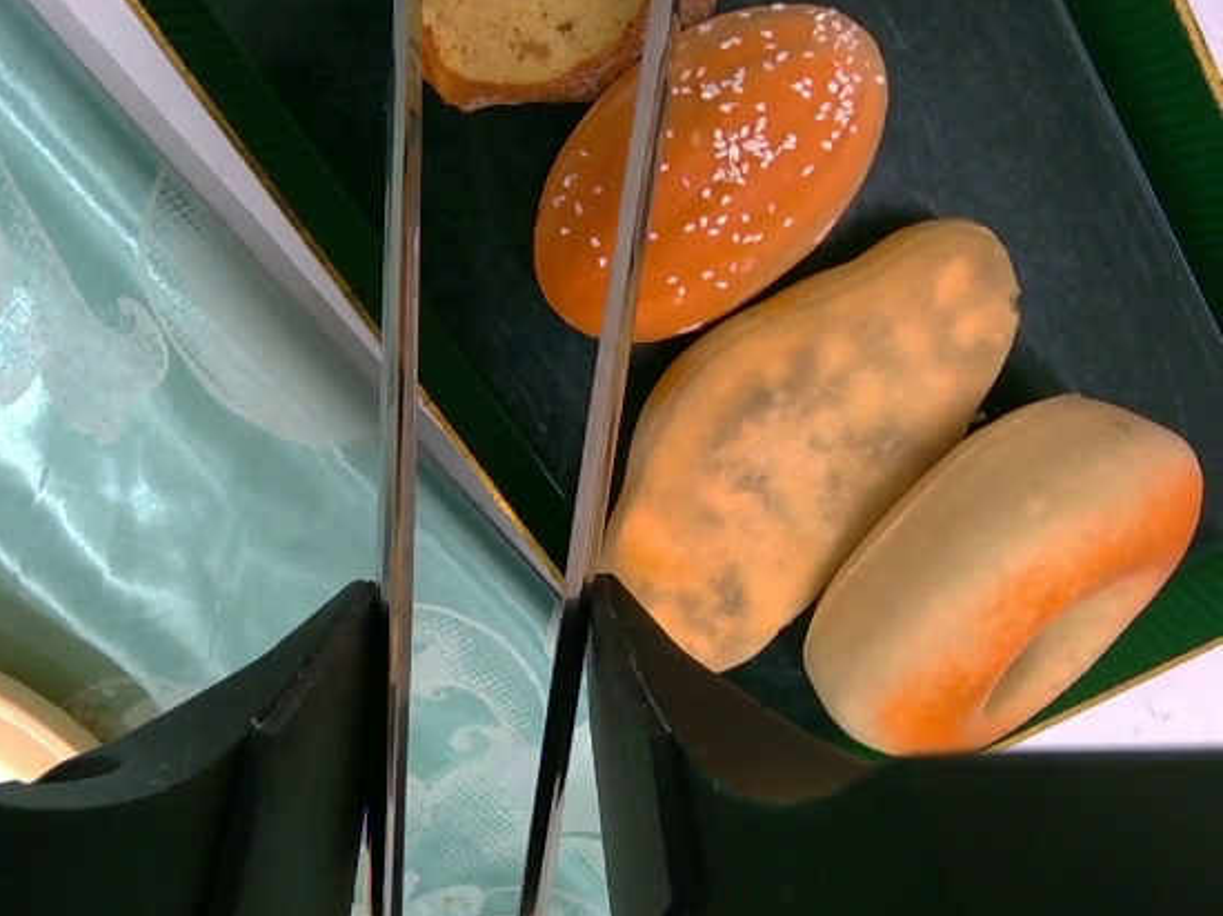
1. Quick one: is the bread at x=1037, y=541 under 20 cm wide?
Yep
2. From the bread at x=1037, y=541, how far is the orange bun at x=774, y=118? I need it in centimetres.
9.7
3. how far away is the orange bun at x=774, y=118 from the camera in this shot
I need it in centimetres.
16.7
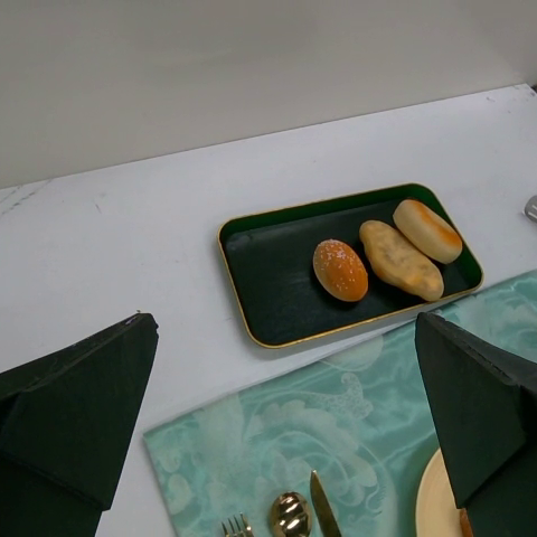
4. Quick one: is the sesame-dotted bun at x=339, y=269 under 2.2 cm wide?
Nope
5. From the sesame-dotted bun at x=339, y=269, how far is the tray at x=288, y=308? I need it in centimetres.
7.6
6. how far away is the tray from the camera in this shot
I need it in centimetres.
51.6
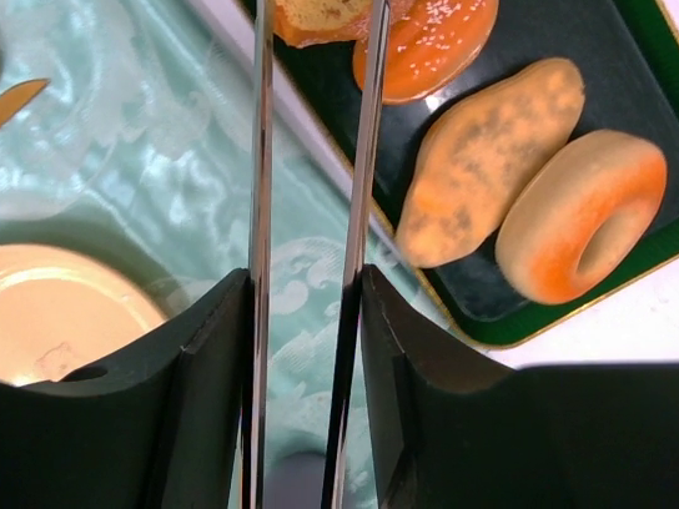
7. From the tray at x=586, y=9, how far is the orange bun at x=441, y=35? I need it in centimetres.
9.8
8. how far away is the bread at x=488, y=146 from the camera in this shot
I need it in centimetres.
25.1
